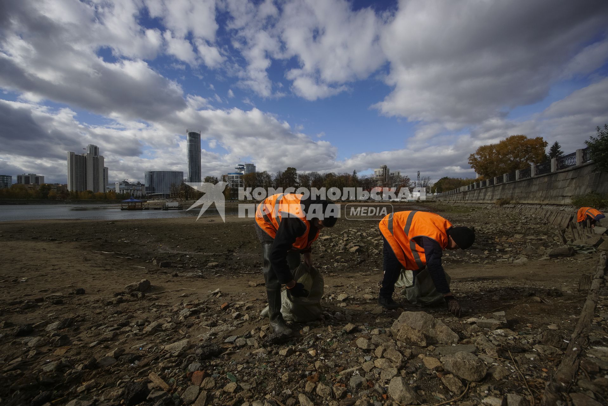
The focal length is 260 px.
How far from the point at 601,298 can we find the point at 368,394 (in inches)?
120

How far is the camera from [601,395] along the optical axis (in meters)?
1.45

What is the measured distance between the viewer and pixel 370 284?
4730 mm

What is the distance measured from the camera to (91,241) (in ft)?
34.9

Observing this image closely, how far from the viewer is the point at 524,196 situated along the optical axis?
59.4 feet

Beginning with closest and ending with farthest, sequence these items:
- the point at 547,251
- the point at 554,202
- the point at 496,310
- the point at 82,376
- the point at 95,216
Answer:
the point at 82,376, the point at 496,310, the point at 547,251, the point at 554,202, the point at 95,216

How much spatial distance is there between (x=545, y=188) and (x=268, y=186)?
5618 cm

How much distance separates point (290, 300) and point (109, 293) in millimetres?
3158

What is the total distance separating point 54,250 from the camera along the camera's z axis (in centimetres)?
786

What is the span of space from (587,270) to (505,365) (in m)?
4.90

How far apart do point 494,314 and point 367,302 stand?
1.43 meters

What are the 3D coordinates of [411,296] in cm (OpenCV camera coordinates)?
(142, 123, 350)

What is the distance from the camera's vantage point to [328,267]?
7.02 meters

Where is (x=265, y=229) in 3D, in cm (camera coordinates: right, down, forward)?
(-40, 27, 271)

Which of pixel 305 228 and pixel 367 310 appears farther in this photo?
pixel 367 310

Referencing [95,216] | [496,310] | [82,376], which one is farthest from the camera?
[95,216]

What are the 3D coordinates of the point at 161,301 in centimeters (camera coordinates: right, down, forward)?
(-206, 142, 381)

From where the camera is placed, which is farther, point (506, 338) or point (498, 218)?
point (498, 218)

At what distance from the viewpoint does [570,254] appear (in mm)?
6430

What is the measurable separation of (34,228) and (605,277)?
886 inches

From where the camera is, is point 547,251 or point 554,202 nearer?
point 547,251

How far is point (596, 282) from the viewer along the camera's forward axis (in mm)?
3459

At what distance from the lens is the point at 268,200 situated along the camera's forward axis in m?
2.76
